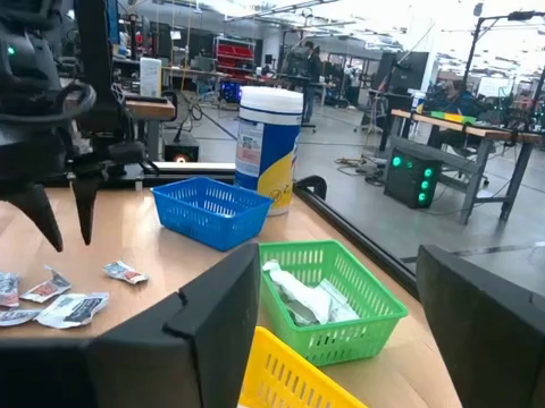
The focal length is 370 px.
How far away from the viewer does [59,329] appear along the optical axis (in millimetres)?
355

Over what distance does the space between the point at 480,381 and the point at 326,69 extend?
4.603m

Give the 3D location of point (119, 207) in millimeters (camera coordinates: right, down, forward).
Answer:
(-250, 7, 627)

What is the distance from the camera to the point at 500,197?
3.013m

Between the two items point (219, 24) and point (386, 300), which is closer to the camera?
point (386, 300)

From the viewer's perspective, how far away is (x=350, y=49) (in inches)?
166.93

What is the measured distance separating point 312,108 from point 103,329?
4.327 meters

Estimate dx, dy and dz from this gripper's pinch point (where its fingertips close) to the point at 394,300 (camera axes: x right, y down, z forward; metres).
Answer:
(0.101, 0.076, 0.245)

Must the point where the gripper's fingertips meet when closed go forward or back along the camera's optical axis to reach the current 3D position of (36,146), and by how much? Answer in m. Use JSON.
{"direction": "forward", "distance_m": 0.198}

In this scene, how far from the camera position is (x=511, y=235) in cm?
266.4

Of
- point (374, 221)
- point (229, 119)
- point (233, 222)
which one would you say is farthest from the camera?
point (229, 119)

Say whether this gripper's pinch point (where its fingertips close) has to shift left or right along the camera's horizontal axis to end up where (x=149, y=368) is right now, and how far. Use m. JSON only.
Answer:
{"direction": "left", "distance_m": 0.035}

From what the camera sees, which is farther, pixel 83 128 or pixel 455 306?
pixel 83 128

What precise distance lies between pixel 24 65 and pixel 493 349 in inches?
13.41

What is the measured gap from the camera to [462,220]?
9.255 feet

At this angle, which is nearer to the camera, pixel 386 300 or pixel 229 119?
pixel 386 300

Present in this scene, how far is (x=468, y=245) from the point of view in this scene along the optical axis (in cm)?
241.8

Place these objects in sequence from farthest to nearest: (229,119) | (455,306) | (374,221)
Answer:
(229,119)
(374,221)
(455,306)

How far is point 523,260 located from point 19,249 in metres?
2.693

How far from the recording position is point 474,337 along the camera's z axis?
0.072 metres

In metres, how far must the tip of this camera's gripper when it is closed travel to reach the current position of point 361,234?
0.529

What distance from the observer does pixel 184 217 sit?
1.793 ft

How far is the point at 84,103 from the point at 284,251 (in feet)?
0.810

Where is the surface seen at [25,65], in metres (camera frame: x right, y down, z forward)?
(-0.183, -0.104, 0.287)

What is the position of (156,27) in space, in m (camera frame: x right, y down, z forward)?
(-1.070, -1.632, 3.483)

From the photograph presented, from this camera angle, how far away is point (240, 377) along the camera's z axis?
8.9 cm

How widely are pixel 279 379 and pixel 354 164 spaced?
12.030ft
